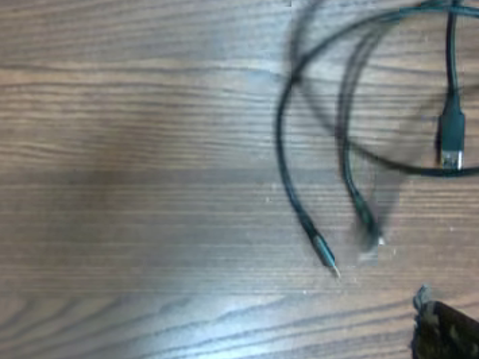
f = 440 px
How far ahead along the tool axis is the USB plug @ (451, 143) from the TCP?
19.9cm.
